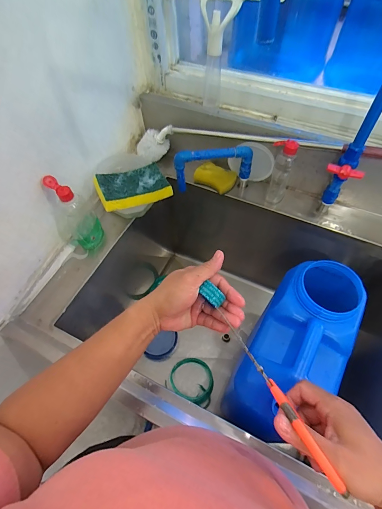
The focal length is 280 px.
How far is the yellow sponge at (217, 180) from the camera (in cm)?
72.8
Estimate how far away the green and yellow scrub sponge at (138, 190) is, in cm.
61.3
